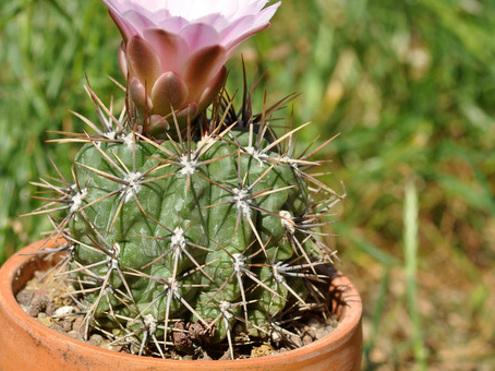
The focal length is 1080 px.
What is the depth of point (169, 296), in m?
0.28
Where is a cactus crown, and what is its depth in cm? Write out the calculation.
Pixel: (191, 230)
Edge pixels: (36, 211), (330, 252)
Apparent size = sqrt((330 - 36)^2 + (252 - 211)^2) = 297 px
True size: about 8.0 cm
Distance from the camera = focal length * true size / apparent size = 1080 * 8.0 / 297 = 29.1 cm
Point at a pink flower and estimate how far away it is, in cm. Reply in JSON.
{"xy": [180, 27], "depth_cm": 27.5}
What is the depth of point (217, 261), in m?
0.29
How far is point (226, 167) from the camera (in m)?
0.29
